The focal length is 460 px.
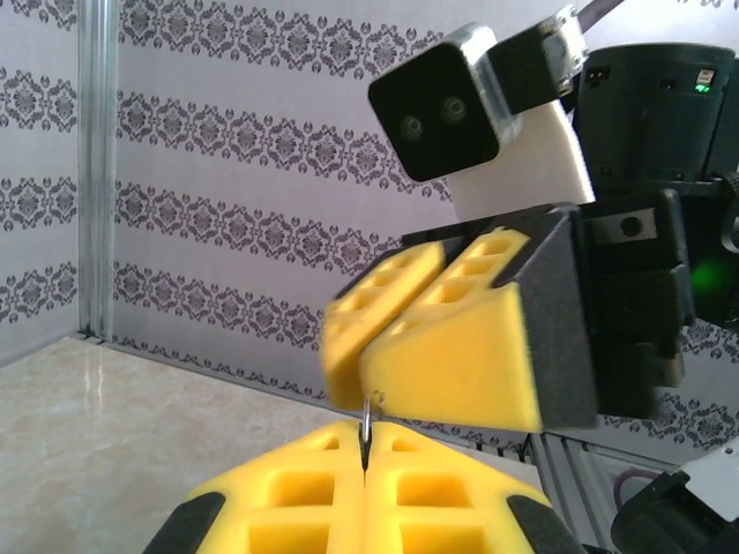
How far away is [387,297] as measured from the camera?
13.0cm

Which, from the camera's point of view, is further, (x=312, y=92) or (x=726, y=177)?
(x=312, y=92)

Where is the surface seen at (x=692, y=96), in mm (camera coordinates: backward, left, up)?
(-176, -129, 72)

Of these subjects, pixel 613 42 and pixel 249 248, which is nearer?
pixel 613 42

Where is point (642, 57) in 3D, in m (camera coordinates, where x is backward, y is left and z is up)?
(-0.177, -0.111, 0.088)

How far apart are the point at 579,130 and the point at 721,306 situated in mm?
103

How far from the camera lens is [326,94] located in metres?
0.615

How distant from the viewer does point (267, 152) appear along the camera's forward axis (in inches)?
25.68

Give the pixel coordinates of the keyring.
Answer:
[366, 425]

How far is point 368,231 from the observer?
650mm

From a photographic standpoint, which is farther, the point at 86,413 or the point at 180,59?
the point at 180,59

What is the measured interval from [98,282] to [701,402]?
0.923 meters

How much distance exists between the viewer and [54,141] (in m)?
0.634

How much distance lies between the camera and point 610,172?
0.627 feet

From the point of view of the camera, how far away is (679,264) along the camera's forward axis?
131 mm

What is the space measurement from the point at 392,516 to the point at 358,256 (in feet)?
1.991

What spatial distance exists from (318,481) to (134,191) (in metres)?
0.748

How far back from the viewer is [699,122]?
7.05 inches
